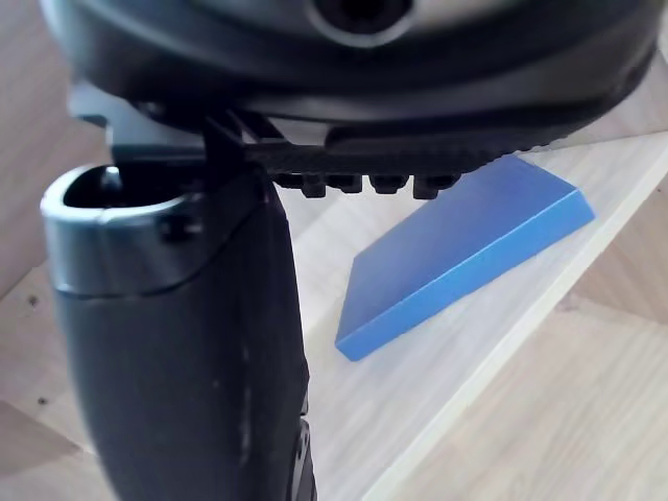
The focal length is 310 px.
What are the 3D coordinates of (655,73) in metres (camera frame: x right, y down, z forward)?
(0.246, -0.143, 0.232)

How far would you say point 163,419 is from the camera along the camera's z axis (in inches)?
2.08

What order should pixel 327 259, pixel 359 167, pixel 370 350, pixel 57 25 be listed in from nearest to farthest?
pixel 57 25 < pixel 359 167 < pixel 370 350 < pixel 327 259

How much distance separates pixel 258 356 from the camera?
2.38 inches

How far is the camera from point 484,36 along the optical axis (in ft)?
0.140

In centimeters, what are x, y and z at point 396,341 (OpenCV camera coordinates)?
(5.2, 7.9, 29.0)

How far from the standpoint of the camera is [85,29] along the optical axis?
0.041 meters

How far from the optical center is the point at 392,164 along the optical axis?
72 millimetres

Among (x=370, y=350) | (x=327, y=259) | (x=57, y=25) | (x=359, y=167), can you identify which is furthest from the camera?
(x=327, y=259)

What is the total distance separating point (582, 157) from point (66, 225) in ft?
1.295

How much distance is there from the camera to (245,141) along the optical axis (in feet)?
0.198

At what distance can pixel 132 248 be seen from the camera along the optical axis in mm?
44

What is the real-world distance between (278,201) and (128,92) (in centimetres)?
3.2

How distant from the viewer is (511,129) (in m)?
0.055

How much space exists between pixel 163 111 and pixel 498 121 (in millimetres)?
56

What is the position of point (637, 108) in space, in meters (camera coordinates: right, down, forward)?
(0.255, -0.128, 0.260)

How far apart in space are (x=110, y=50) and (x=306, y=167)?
0.040m

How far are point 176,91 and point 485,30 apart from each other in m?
0.046

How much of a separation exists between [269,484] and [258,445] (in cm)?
1.1

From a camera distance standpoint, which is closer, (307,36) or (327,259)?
(307,36)

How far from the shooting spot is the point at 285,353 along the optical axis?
7.1cm

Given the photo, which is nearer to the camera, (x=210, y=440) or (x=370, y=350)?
(x=210, y=440)

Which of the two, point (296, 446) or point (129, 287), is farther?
point (296, 446)
